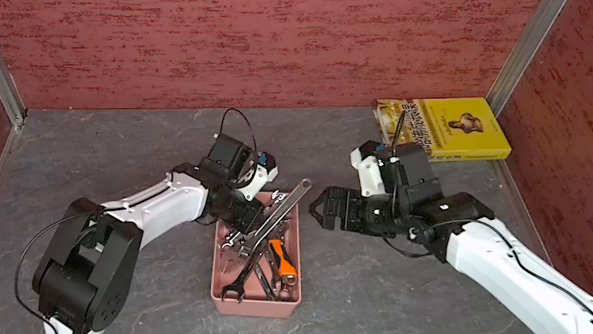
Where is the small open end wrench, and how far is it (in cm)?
(173, 288), 94.6 cm
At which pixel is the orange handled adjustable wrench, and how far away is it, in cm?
(286, 266), 89.3 cm
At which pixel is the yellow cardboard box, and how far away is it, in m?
(455, 131), 1.158 m
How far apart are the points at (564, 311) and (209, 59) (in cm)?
85.9
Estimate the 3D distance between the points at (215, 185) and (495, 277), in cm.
38.0
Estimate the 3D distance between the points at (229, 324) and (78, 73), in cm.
69.0
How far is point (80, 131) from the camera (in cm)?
119.9
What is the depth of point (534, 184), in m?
1.097
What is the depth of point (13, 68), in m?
1.170
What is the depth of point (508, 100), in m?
1.200
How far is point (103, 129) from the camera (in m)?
1.201
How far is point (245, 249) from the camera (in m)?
0.955
